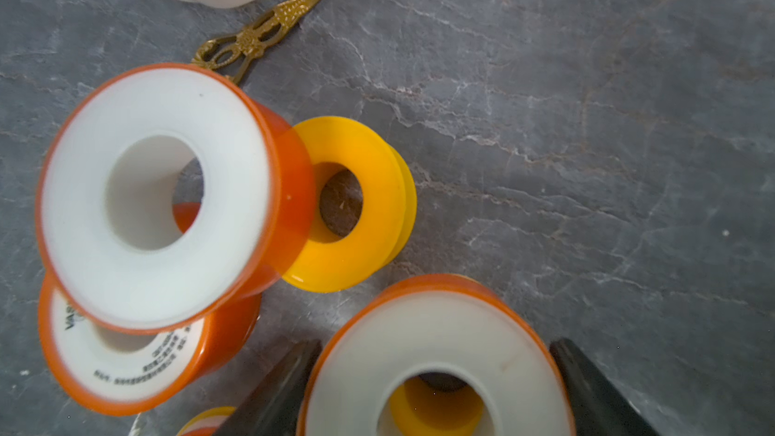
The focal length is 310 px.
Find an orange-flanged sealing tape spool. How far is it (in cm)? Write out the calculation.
Position in the image: (143, 277)
Opposite edges: (117, 77), (219, 306)
Span in pixels = sqrt((219 - 117)^2 + (306 - 77)^2) = 251 px
True span: about 7.1 cm
Distance = focal length * true span / span in pixels = 310 * 7.1 / 251 = 8.8 cm
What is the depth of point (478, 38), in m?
0.136
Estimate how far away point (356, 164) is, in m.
0.111
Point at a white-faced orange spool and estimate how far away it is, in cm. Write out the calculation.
Position in the image: (438, 325)
Opposite edges: (315, 366), (556, 366)
Span in pixels = 556 - 315 = 241 px
True span: about 5.9 cm
Distance = focal length * true span / span in pixels = 310 * 5.9 / 241 = 7.6 cm
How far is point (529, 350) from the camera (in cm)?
7.7
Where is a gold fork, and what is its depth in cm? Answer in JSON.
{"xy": [242, 46], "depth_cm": 14.2}
